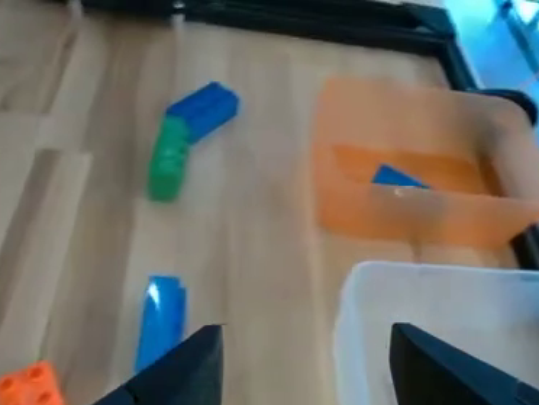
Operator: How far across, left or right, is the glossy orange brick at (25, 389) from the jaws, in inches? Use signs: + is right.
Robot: -5.7
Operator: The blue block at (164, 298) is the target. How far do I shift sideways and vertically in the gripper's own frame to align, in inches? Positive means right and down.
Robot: -3.0, 2.6
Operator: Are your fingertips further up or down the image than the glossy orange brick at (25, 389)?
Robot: Up.
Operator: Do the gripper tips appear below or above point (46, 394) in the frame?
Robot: Above.
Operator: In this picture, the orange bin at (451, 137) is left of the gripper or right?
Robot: right
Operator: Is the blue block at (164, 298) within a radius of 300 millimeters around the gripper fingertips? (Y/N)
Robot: Y.
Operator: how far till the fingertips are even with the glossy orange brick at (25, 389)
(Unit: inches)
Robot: 4.7
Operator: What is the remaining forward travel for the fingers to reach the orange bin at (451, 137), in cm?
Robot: 36.8
